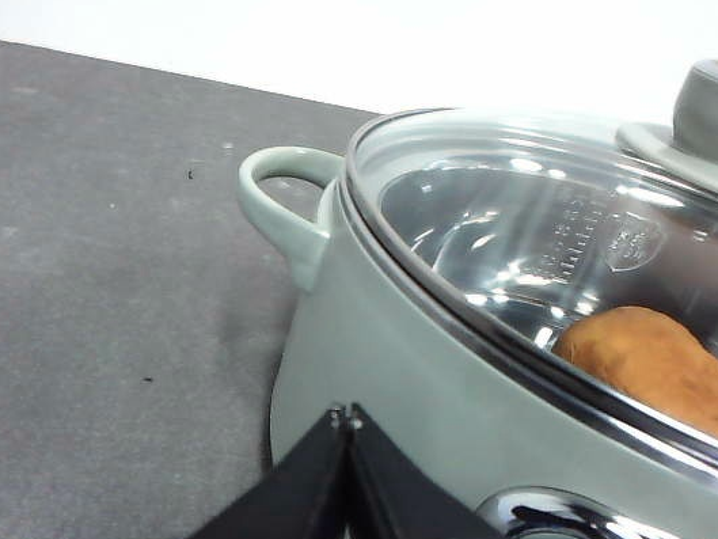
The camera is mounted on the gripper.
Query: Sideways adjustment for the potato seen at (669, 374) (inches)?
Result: right 4.3
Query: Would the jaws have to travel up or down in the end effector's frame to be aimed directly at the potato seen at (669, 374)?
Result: down
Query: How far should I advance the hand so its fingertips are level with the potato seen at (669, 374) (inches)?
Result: 2.9
